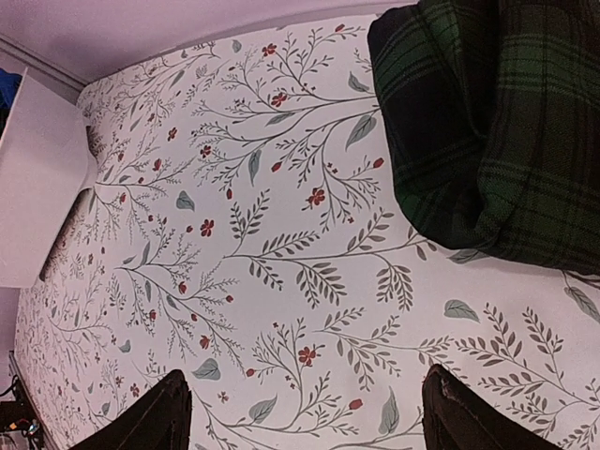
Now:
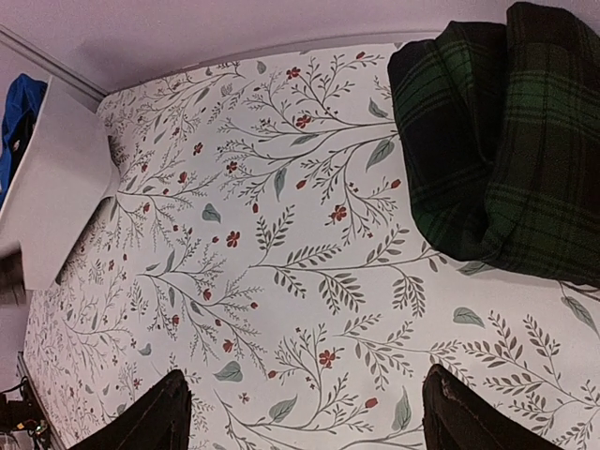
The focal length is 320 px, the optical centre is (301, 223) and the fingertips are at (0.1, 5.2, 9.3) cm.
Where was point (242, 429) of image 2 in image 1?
[223, 430]
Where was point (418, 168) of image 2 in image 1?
[401, 144]
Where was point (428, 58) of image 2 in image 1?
[411, 23]
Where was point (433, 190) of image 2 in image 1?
[419, 169]
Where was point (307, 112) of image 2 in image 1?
[282, 89]
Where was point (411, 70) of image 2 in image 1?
[391, 37]
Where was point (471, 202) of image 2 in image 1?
[462, 181]
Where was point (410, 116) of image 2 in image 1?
[391, 87]
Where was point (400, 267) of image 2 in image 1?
[385, 255]
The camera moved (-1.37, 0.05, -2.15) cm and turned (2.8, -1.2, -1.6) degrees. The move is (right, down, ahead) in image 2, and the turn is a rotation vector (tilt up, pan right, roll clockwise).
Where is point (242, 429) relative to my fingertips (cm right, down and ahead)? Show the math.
Match in image 1: (223, 430)
Lens distortion: too large to triangulate
Estimated depth ≈ 23.6 cm
Right of the camera ≈ -5.1 cm
Down from the camera ≈ 17.9 cm
From the fingertips = (right, down, depth) - fingertips = (-5.1, 17.9, 23.6) - (0.1, 5.2, 9.3) = (-5.2, 12.7, 14.3) cm
Between the fingers? no
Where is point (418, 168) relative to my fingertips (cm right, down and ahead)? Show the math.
Match in image 1: (401, 144)
Lens distortion: small
Corrected for the turn = (401, 144) rotated by (-2.8, 1.2, 1.6) degrees = (409, 163)
Parallax in x = 409 - 418 = -9 px, too small to triangulate
Estimated depth ≈ 19.5 cm
Right of the camera ≈ 7.5 cm
Down from the camera ≈ -3.6 cm
From the fingertips = (right, down, depth) - fingertips = (7.5, -3.6, 19.5) - (0.1, 5.2, 9.3) = (7.4, -8.8, 10.2) cm
Between the fingers? no
